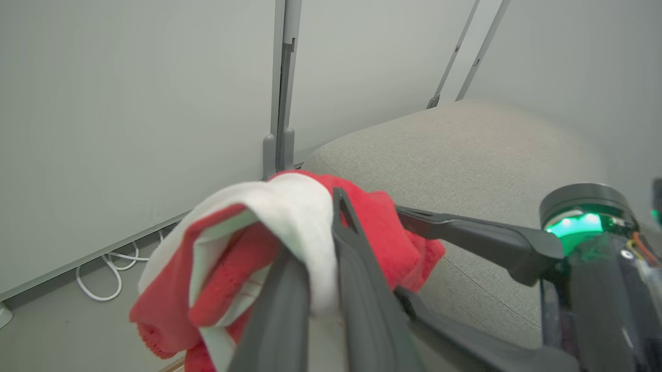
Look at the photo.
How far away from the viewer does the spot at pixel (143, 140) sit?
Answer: 512 mm
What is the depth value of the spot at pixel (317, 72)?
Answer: 764 mm
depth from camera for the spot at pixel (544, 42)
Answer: 1027 mm
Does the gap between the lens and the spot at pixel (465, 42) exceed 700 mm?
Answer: Yes
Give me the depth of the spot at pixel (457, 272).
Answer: 363 mm
